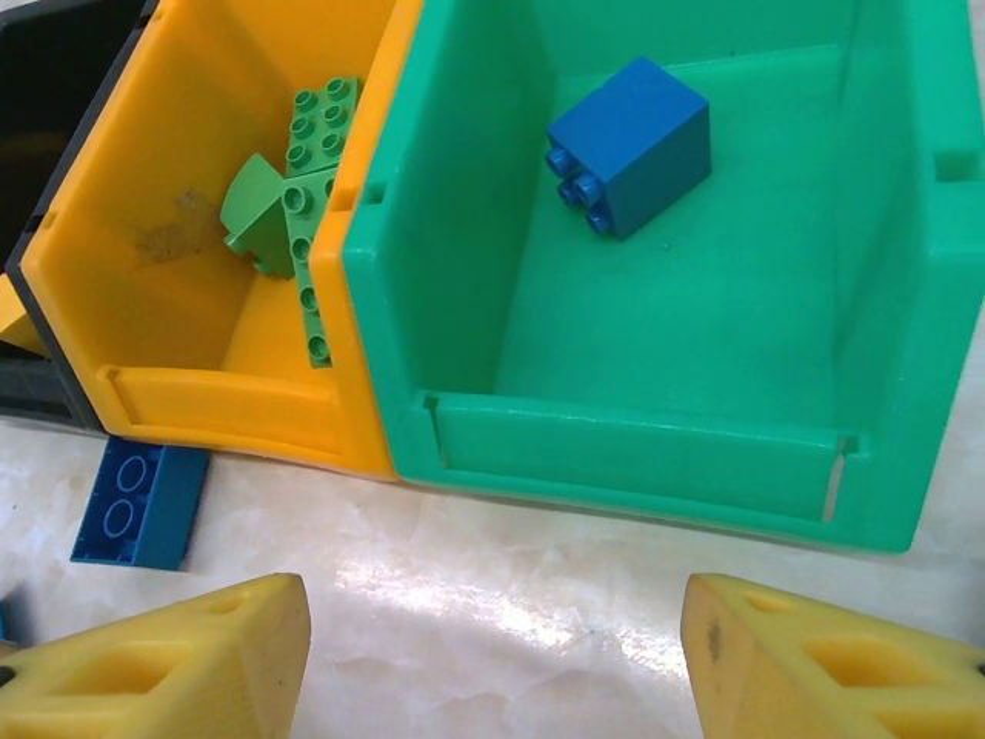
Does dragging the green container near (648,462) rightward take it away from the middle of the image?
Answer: yes
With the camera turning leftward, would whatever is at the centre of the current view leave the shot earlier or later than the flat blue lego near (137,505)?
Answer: earlier
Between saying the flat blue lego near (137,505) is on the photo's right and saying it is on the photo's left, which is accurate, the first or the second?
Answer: the second
